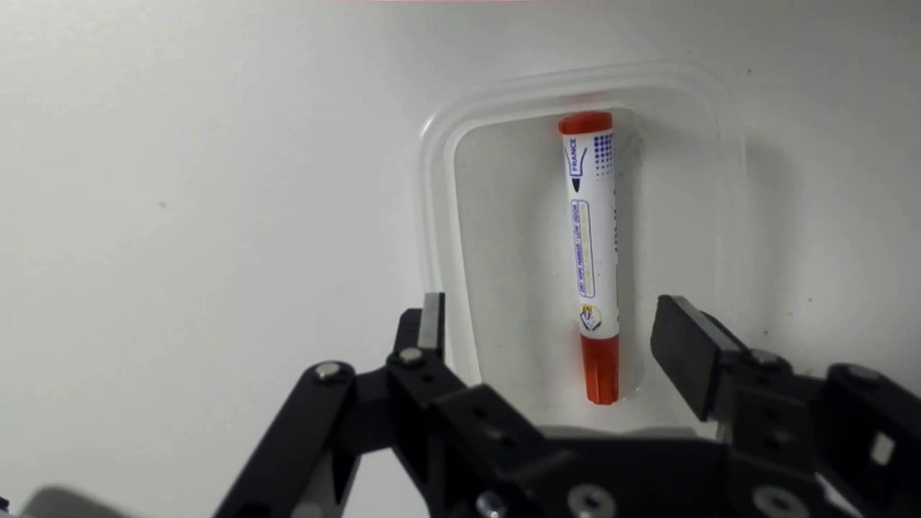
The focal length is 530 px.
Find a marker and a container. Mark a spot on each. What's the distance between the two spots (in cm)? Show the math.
Marker: pixel (586, 128), depth ≈ 20.2 cm
Container: pixel (493, 224), depth ≈ 23.3 cm
Difference across the image ≈ 4.8 cm
Depth difference = 23.3 − 20.2 = 3.1 cm
Distance = √(difference across the image² + depth difference²) = √(4.8² + 3.1²) = 5.7 cm
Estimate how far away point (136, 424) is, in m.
0.255
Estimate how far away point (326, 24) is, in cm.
20.6
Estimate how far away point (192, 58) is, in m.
0.208
